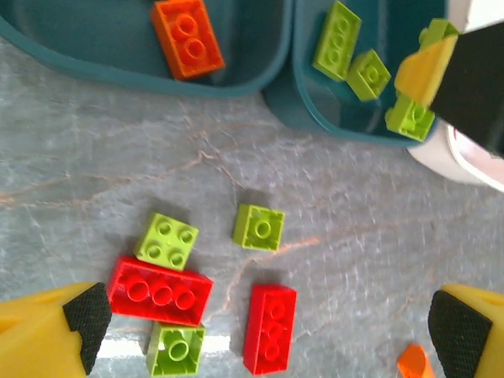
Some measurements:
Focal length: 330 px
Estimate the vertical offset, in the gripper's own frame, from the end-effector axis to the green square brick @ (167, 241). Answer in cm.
down 6.2 centimeters
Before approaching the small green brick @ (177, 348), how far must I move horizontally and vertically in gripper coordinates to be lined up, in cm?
left 6.3 centimeters, down 13.1 centimeters
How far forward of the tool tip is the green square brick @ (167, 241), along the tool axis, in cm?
about 10.8 centimeters
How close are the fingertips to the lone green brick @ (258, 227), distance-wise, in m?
about 0.165 meters
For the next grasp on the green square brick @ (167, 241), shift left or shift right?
left
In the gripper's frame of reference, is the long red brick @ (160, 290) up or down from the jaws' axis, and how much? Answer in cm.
down 9.1 centimeters
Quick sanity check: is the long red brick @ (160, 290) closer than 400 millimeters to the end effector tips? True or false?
true
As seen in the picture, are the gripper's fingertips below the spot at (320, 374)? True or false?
false
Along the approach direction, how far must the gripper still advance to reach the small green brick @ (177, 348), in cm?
about 8.1 centimeters
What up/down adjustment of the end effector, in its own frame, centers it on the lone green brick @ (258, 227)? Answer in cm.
down 7.6 centimeters
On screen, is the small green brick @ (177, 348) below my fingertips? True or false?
true
